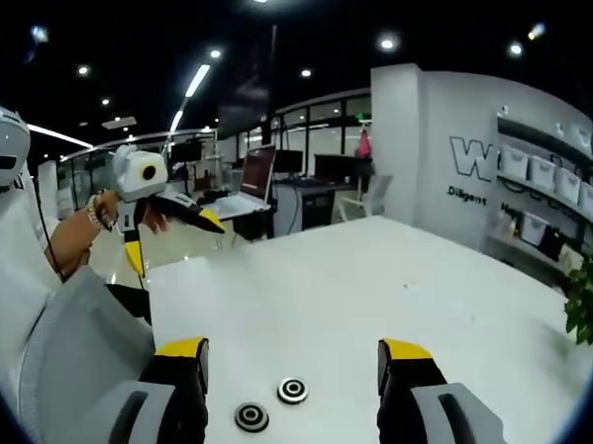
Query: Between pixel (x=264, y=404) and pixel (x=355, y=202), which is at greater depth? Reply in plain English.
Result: The farther one is pixel (x=355, y=202).
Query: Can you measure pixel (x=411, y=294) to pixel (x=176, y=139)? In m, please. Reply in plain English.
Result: It comes to 6.39 meters.
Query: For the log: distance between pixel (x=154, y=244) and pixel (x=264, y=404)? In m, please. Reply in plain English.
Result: That's roughly 2.96 meters.
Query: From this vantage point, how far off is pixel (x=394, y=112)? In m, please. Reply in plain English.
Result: Close to 2.06 meters.
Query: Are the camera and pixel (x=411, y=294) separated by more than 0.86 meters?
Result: no
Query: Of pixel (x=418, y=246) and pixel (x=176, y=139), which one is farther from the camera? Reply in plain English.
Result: Pixel (x=176, y=139), by depth.
